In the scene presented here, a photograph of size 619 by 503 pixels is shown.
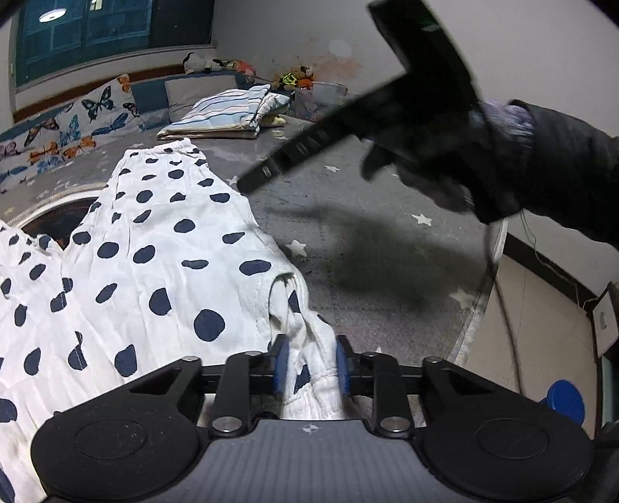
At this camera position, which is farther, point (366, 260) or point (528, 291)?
point (528, 291)

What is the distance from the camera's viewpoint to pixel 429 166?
175 mm

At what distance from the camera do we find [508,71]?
1.019m

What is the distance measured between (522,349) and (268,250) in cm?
128.2

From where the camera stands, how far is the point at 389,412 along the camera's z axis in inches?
2.59

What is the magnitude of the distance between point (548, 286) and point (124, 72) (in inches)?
137.63

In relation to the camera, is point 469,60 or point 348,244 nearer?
point 348,244

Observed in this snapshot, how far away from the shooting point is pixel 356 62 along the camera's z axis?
1.558 meters

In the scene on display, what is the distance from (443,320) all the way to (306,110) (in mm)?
1890

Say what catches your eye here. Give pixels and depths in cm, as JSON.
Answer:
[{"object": "grey star-print bedspread", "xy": [379, 248], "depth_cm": 25.8}]

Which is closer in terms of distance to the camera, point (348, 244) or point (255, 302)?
point (255, 302)

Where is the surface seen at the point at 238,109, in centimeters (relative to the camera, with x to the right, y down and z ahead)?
(-13.7, -30.5, 46.7)

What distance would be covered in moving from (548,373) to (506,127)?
129.4 centimetres

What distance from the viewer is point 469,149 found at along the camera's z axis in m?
0.164

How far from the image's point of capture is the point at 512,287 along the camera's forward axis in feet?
4.205

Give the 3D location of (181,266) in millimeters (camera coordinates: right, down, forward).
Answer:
(-99, -5, 204)

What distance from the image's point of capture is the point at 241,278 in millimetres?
201

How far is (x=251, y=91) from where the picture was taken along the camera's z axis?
0.519m
